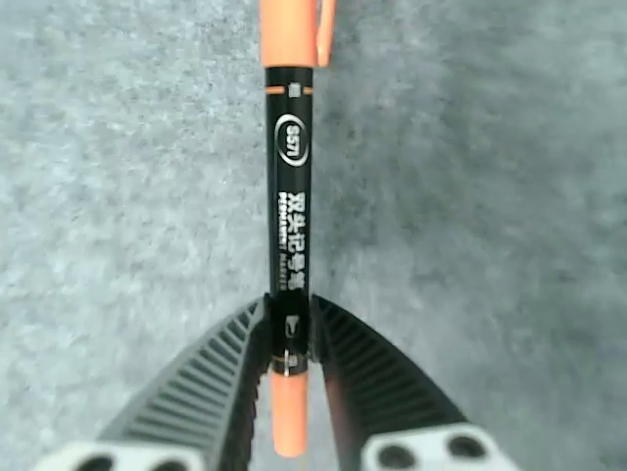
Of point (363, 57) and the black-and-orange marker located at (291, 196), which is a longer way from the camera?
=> point (363, 57)
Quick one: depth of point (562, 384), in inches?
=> 6.3
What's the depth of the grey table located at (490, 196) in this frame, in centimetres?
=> 15.0
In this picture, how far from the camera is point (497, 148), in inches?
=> 5.8
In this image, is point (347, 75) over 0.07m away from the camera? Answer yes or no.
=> yes
